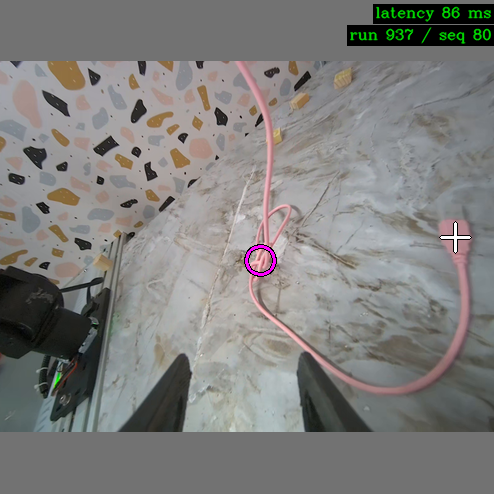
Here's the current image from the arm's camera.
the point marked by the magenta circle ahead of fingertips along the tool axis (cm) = 16
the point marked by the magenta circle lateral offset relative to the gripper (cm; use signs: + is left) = -2
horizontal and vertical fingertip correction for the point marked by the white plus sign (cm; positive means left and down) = (-17, -2)
